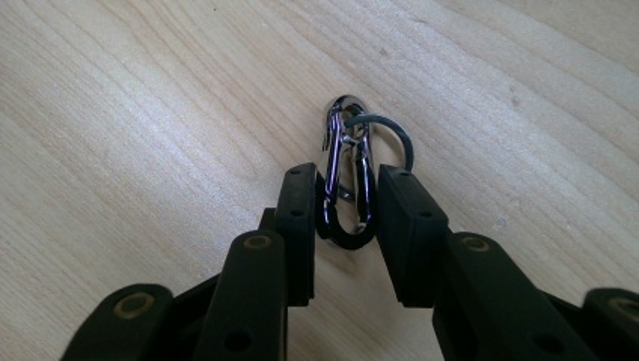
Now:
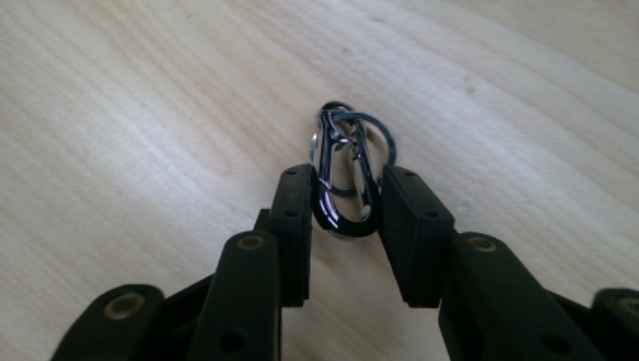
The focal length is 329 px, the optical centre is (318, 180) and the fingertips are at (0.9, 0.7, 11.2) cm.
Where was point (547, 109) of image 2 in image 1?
[597, 125]
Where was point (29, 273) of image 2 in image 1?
[48, 272]
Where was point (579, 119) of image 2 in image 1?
[630, 137]
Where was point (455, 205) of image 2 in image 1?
[490, 223]
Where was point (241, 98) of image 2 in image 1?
[270, 100]
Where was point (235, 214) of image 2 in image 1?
[256, 220]
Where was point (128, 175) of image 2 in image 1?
[149, 177]
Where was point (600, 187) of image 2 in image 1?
out of view
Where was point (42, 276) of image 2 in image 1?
[62, 275]
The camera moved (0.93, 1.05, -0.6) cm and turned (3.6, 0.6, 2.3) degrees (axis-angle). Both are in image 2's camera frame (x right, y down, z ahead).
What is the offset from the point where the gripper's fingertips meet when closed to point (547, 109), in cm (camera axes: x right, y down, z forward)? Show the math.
Same point in image 1: (597, 125)
Lens distortion: small
Corrected for the turn = (597, 125) rotated by (-3.6, -0.6, -2.3) degrees = (587, 136)
Parallax in x = 587 - 547 = 40 px
Pixels from centre = 587 - 318 = 269 px
Depth = (focal length * move right - pixels from centre * move ahead) / parallax = (329 * 0.93 - 269 * (-0.6)) / 40 = (305.97 - (-161.4)) / 40 = 467.37 / 40 = 11.7 cm
Right of the camera = (x - centre x) * depth / focal length = (547 - 318) * 11.7 / 329 = 8.1 cm
Down from the camera = (y - centre y) * depth / focal length = (109 - 180) * 11.7 / 329 = -2.5 cm
Offset = (right, down, depth) - fingertips = (8.1, -2.5, 11.7) - (0.9, 0.7, 11.2) = (7.2, -3.2, 0.5) cm
Between the fingers? no
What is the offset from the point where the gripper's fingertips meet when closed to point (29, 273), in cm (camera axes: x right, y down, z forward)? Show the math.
Same point in image 1: (48, 272)
Lens distortion: small
Corrected for the turn = (48, 272) rotated by (-3.6, -0.6, -2.3) degrees = (41, 307)
Parallax in y = 307 - 273 = 34 px
Pixels from centre = 307 - 180 = 127 px
Depth = (focal length * move down - pixels from centre * move ahead) / parallax = (329 * 1.05 - 127 * (-0.6)) / 34 = (345.45 - (-76.2)) / 34 = 421.65 / 34 = 12.4 cm
Right of the camera = (x - centre x) * depth / focal length = (29 - 318) * 12.4 / 329 = -10.9 cm
Down from the camera = (y - centre y) * depth / focal length = (273 - 180) * 12.4 / 329 = 3.5 cm
Offset = (right, down, depth) - fingertips = (-10.9, 3.5, 12.4) - (0.9, 0.7, 11.2) = (-11.8, 2.8, 1.2) cm
Between the fingers? no
